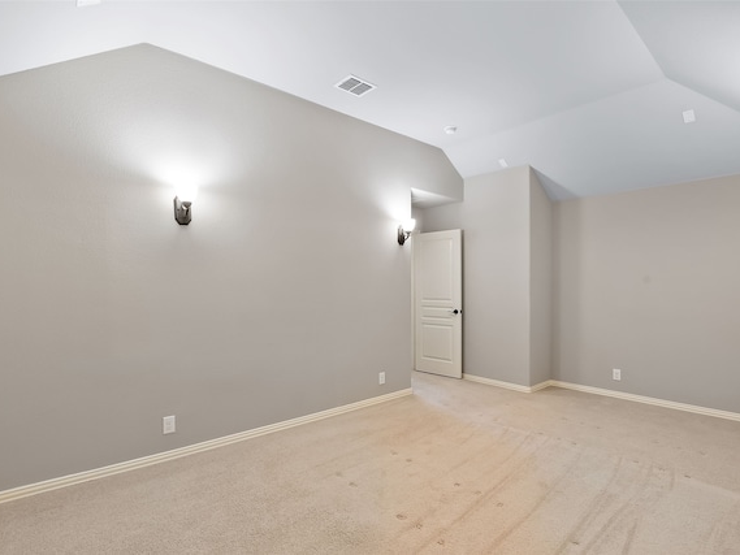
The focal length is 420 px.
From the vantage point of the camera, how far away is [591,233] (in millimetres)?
5096

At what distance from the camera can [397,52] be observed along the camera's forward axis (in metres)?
3.09

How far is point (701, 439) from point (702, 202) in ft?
7.88

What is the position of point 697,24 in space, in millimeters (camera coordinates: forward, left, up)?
(2261, -1808, 1399)

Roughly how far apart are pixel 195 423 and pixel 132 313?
0.98 m

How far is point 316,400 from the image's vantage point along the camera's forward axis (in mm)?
4031

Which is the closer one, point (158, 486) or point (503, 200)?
point (158, 486)

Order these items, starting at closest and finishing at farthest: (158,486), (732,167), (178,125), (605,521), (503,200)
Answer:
1. (605,521)
2. (158,486)
3. (178,125)
4. (732,167)
5. (503,200)

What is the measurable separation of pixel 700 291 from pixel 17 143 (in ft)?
19.5

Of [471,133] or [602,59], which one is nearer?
[602,59]

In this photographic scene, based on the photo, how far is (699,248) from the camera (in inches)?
169

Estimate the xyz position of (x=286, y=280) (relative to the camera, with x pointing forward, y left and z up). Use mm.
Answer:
(3851, 763, -23)

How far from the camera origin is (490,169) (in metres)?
5.35

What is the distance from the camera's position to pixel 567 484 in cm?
272

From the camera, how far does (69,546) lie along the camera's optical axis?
84.3 inches

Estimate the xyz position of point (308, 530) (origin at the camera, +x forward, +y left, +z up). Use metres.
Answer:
(2.25, 0.33, -1.36)

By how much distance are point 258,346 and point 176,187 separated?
145 cm

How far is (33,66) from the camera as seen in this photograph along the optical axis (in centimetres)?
263

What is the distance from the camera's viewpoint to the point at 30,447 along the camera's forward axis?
8.72ft

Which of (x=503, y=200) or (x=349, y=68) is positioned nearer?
(x=349, y=68)

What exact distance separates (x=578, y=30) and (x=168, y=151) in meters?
3.04

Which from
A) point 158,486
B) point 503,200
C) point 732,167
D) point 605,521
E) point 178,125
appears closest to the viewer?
point 605,521

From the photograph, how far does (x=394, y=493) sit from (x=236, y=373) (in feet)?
5.41
